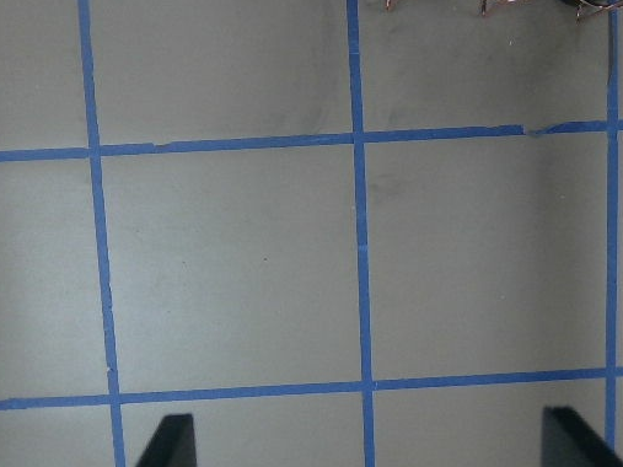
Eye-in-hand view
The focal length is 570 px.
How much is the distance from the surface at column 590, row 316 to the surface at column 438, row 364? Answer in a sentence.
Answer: The 3D distance between the surface at column 590, row 316 and the surface at column 438, row 364 comes to 15.4 centimeters.
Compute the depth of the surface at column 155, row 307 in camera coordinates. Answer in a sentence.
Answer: By my estimate, the surface at column 155, row 307 is 54.7 centimeters from the camera.
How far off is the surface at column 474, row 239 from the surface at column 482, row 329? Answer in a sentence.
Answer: Going straight from the surface at column 482, row 329 to the surface at column 474, row 239 covers 8.9 centimeters.
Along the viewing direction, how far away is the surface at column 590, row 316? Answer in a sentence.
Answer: Measured from the camera, the surface at column 590, row 316 is 54.3 centimeters away.
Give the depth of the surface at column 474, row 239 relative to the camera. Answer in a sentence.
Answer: The surface at column 474, row 239 has a depth from the camera of 53.3 centimeters.
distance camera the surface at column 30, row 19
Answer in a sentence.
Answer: The surface at column 30, row 19 sits 50.9 centimeters from the camera.
